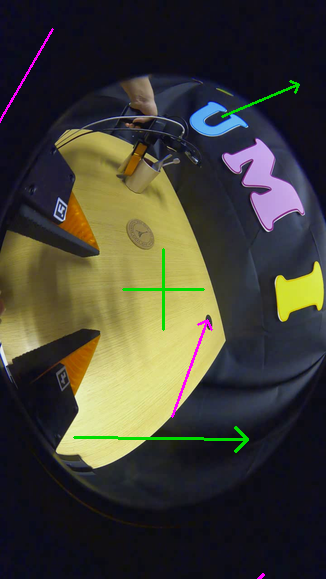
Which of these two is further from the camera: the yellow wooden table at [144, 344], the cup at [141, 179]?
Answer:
the cup
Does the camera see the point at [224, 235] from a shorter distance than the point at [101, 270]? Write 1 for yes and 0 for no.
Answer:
0
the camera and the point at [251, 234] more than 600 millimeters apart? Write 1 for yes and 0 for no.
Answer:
0
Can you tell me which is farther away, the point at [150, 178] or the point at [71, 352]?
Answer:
the point at [150, 178]
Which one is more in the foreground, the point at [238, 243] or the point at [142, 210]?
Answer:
the point at [142, 210]
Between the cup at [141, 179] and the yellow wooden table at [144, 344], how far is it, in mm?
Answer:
421 millimeters
